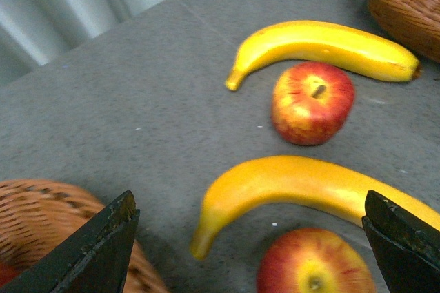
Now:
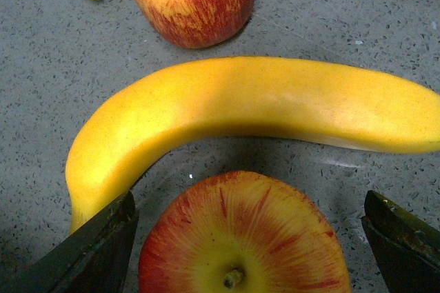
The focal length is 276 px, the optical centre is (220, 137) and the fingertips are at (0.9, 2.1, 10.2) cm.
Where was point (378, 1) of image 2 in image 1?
[421, 149]
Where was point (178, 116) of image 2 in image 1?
[286, 185]
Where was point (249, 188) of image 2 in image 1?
[332, 239]
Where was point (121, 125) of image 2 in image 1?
[251, 180]
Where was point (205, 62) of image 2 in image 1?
[309, 159]
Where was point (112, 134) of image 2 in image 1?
[244, 183]
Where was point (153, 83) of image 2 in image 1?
[276, 162]
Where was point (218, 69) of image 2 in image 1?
[316, 166]
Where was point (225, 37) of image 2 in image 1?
[317, 143]
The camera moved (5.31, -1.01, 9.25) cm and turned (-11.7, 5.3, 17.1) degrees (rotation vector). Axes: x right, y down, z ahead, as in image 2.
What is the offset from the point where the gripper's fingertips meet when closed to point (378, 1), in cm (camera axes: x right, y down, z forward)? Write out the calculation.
Match in image 1: (421, 149)
Lens distortion: small
Without the rotation = (421, 149) rotated by (11.7, -5.3, -17.1) degrees = (377, 39)
Shift in y = 39 - 1 = 38 px
Pixels from centre = 39 - 137 = -98 px
Depth = (focal length * move down - pixels from centre * move ahead) / shift = (276 * (-1.01) - (-98) * 9.25) / 38 = (-278.76 - (-906.5)) / 38 = 627.74 / 38 = 16.5 cm
Right of the camera ~ 9.6 cm
Down from the camera ~ -8.2 cm
Offset = (right, down, depth) - fingertips = (9.6, -8.2, 16.5) - (0.9, 2.1, 10.2) = (8.7, -10.3, 6.3) cm
Is that point where the fingertips would close? no
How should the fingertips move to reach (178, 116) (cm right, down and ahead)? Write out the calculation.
Match in image 1: (286, 185)
Lens distortion: small
Without the rotation = (286, 185) rotated by (11.7, -5.3, -17.1) degrees = (262, 111)
Shift in x = 262 - 178 = 84 px
Pixels from centre = 262 - 220 = 42 px
Depth = (focal length * move right - pixels from centre * move ahead) / shift = (276 * 5.31 - 42 * 9.25) / 84 = (1465.56 - 388.5) / 84 = 1077.06 / 84 = 12.8 cm
Right of the camera = (x - centre x) * depth / focal length = (178 - 220) * 12.8 / 276 = -1.9 cm
Down from the camera = (y - centre y) * depth / focal length = (116 - 137) * 12.8 / 276 = -1.0 cm
Offset = (right, down, depth) - fingertips = (-1.9, -1.0, 12.8) - (0.9, 2.1, 10.2) = (-2.8, -3.1, 2.6) cm
Is that point where the fingertips would close? no
